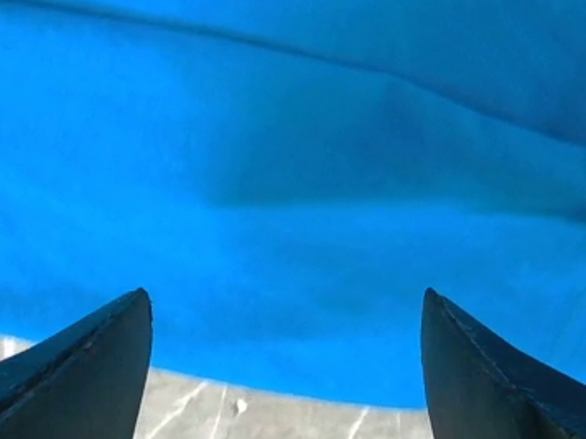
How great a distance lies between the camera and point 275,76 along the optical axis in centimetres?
16.1

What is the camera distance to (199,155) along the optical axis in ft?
0.57

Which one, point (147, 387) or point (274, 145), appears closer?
point (274, 145)

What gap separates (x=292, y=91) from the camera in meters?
0.16

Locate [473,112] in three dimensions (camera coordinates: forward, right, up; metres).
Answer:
(0.165, 0.046, 0.027)

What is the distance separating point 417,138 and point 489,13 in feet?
0.12

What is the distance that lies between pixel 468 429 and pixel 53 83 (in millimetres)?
126

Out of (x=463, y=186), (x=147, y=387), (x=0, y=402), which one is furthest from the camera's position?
(x=147, y=387)

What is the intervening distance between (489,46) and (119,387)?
4.50 inches

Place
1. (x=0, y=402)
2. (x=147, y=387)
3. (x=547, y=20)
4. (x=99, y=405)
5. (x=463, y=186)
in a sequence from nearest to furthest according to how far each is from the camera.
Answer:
(x=0, y=402)
(x=99, y=405)
(x=547, y=20)
(x=463, y=186)
(x=147, y=387)

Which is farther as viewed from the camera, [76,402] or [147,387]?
[147,387]

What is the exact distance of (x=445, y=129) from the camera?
16.8 cm

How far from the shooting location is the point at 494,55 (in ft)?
0.52

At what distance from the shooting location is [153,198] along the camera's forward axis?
0.598 ft

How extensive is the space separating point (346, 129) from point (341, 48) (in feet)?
0.07

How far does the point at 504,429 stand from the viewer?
0.08 m

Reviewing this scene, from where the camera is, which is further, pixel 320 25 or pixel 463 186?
pixel 463 186

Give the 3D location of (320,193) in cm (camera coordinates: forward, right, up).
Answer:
(17.9, 0.8, 0.7)

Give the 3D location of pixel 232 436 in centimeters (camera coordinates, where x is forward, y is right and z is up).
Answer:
(24.9, -2.3, -8.4)

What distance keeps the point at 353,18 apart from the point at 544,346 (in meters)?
0.12

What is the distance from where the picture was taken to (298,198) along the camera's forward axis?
7.10 inches

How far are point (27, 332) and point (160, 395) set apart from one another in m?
0.05

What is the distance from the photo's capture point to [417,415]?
238mm
